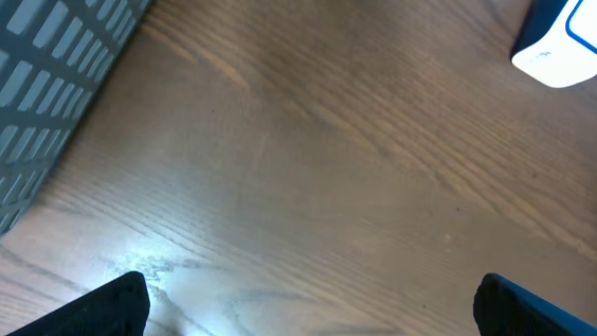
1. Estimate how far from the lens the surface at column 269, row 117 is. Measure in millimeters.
about 373 mm
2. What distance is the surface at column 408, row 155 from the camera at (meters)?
about 0.406 m
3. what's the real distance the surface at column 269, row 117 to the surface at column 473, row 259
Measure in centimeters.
about 31.0 cm
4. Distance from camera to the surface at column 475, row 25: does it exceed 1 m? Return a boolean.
false
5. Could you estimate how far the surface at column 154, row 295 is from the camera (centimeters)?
about 35.3 cm
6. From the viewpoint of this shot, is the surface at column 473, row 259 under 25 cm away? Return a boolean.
false
